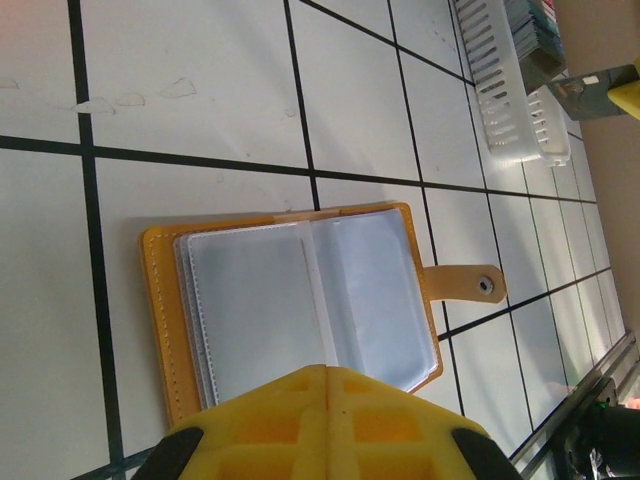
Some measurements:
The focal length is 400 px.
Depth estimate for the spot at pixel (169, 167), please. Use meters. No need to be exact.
0.15
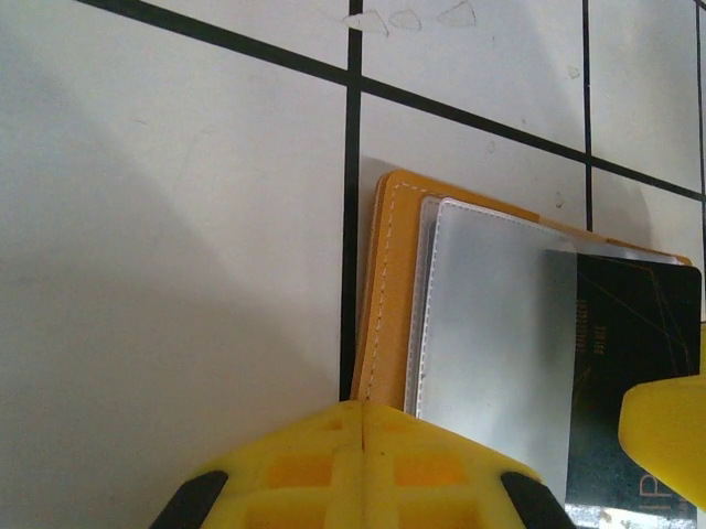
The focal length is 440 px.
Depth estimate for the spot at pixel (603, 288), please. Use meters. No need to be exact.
0.12
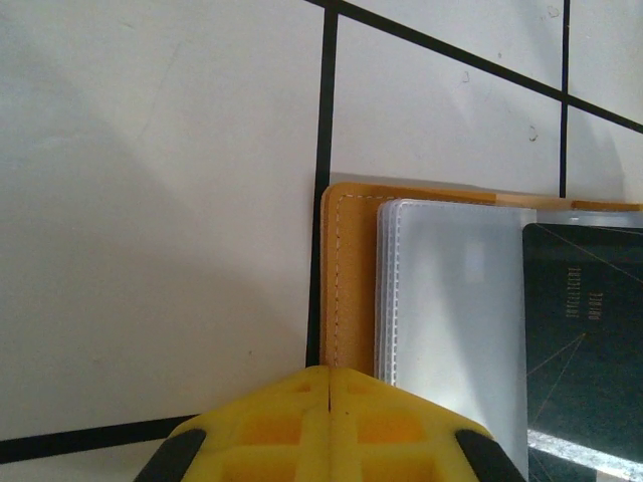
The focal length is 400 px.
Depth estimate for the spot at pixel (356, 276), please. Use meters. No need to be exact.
0.10
